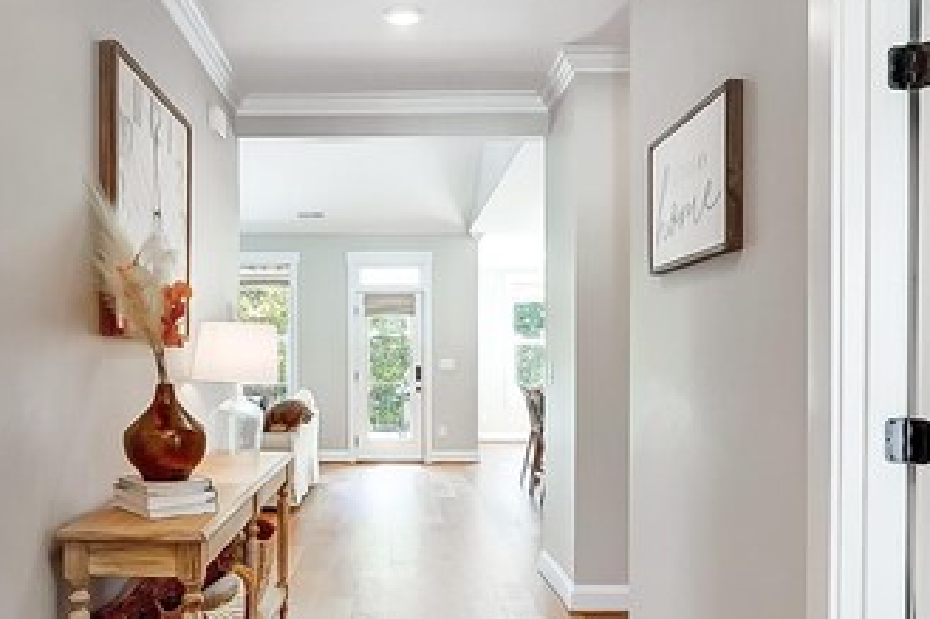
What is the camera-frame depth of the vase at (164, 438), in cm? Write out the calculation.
Edges: (164, 382), (164, 481)
True size across the view ≈ 26.8 cm
Size in pixels = 481 − 382 = 99 px
Focal length ≈ 730 px
Distance = focal length × true size ÷ size in pixels = 730 × 26.8 ÷ 99 = 197.6 cm
